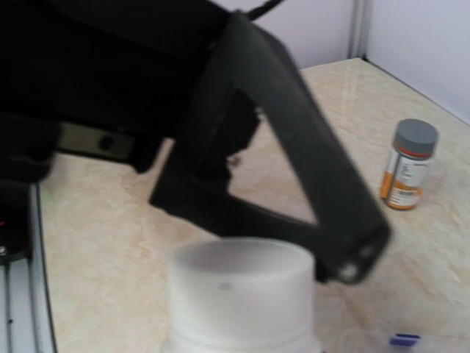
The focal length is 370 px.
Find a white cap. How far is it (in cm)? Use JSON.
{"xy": [240, 296], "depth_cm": 5.6}
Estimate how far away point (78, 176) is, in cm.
53.5
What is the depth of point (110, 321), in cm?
35.7
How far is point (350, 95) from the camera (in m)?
0.686
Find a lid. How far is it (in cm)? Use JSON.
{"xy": [416, 136], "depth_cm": 39.7}
